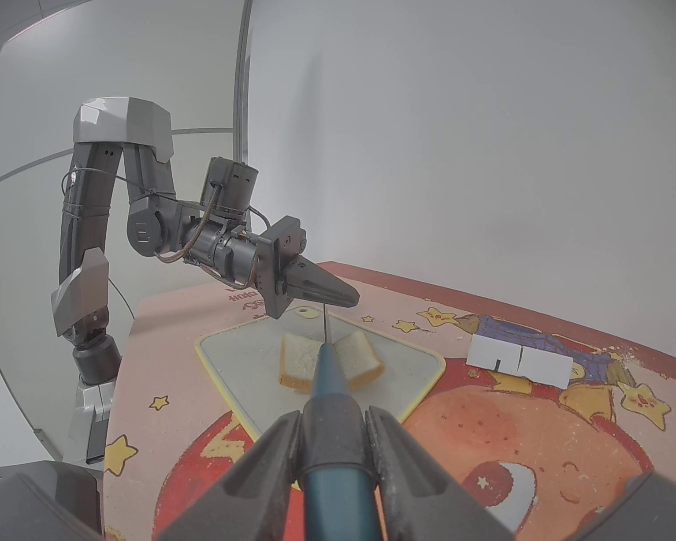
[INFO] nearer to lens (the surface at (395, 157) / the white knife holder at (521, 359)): The white knife holder at (521, 359)
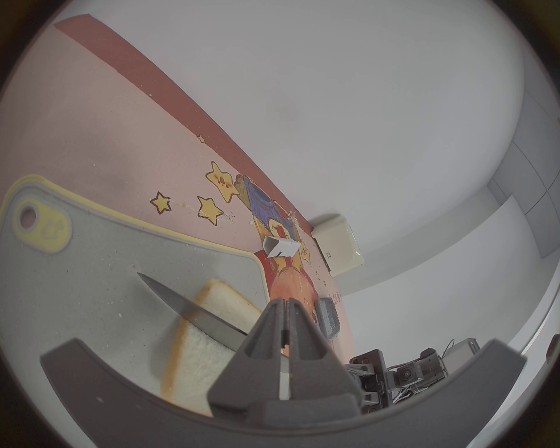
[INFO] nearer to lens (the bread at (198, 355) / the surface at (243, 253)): The bread at (198, 355)
